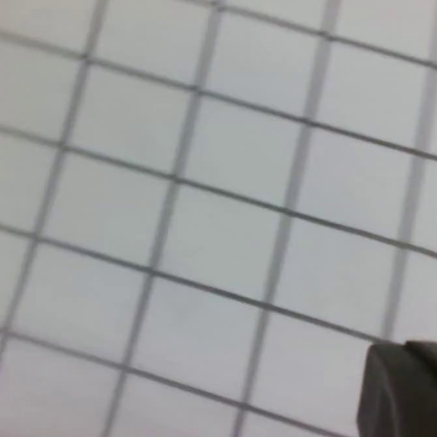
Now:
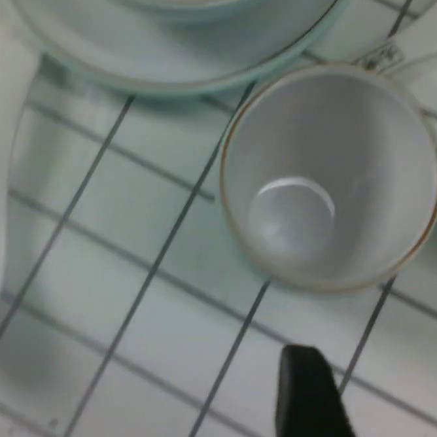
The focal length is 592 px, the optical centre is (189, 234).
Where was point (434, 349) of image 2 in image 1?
out of view
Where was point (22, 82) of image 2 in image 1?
out of view
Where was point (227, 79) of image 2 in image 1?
out of view
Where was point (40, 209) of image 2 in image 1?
out of view
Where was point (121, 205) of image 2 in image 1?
out of view
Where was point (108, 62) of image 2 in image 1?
out of view
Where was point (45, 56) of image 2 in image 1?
out of view
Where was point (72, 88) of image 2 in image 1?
out of view
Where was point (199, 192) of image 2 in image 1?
out of view
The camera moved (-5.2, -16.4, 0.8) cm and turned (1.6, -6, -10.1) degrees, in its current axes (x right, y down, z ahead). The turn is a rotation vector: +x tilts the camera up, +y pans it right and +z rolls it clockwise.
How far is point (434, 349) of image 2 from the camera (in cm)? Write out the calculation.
In image 1: out of view, so can't triangulate
Depth by eye ≈ 25.2 cm
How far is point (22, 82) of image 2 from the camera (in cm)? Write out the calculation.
In image 1: out of view, so can't triangulate
Depth by eye ≈ 27.6 cm
